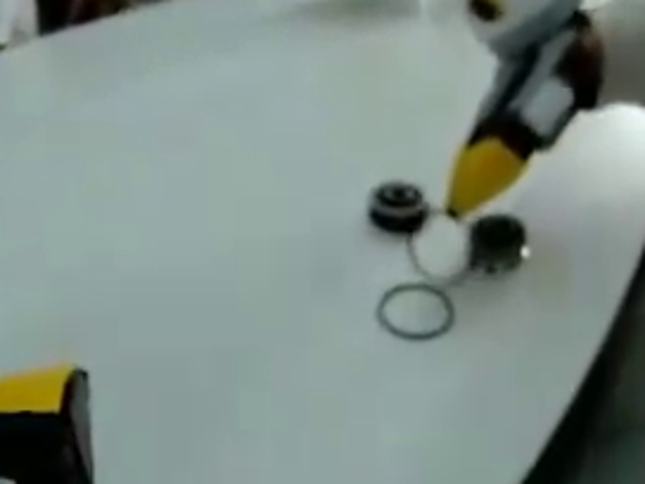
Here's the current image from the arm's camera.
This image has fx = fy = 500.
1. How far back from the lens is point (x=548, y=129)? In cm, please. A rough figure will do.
Approximately 26 cm
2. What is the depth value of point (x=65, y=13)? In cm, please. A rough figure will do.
Approximately 149 cm
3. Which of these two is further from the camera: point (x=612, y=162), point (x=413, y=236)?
Point (x=612, y=162)
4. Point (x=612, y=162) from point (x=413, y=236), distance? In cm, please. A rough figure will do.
Approximately 22 cm
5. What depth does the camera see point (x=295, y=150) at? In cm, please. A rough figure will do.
Approximately 46 cm
